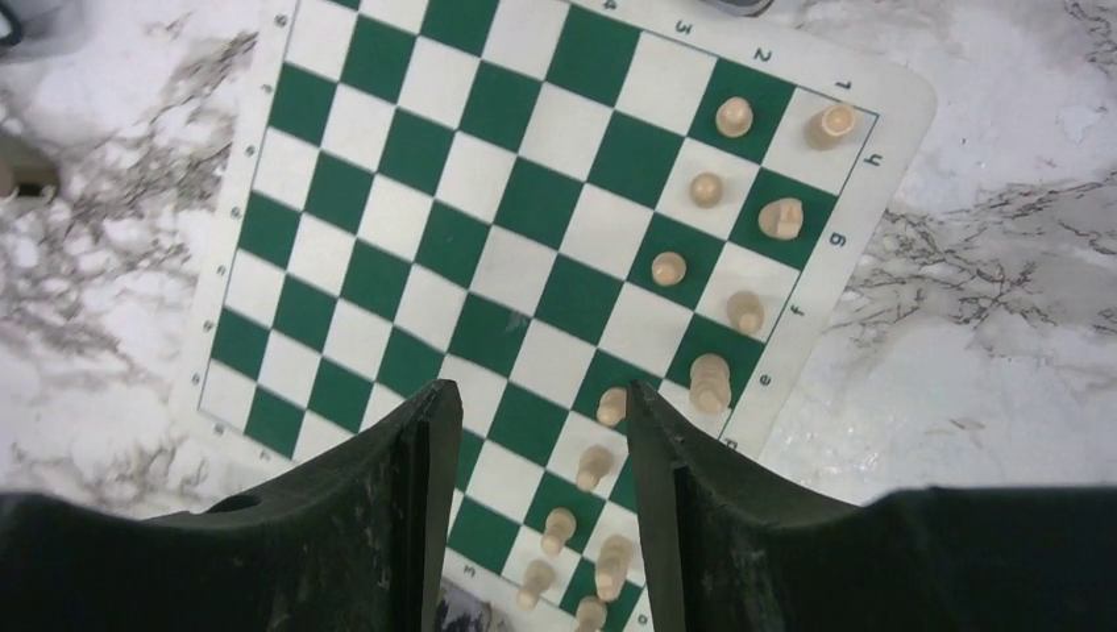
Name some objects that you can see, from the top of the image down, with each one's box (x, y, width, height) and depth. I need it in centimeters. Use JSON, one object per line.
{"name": "green and white chessboard", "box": [174, 0, 760, 629], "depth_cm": 28.9}
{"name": "beige chess piece", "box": [715, 96, 38, 42], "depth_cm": 23.9}
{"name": "beige chess piece", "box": [806, 103, 52, 47], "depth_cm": 22.8}
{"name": "beige chess piece", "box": [690, 172, 34, 37], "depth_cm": 24.6}
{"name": "beige chess piece", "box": [757, 198, 47, 43], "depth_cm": 22.9}
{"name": "beige chess piece", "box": [652, 251, 34, 36], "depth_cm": 26.6}
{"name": "beige chess piece", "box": [727, 291, 37, 45], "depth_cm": 26.3}
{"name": "beige chess piece", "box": [689, 354, 42, 61], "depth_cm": 26.5}
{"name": "beige chess piece", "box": [597, 387, 30, 40], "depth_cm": 28.1}
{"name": "beige chess piece", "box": [576, 445, 38, 47], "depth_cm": 29.7}
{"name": "beige chess piece", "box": [540, 507, 37, 50], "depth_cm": 30.3}
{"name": "beige chess piece", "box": [594, 535, 40, 68], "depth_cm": 29.4}
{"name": "beige chess piece", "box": [516, 560, 40, 50], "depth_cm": 31.2}

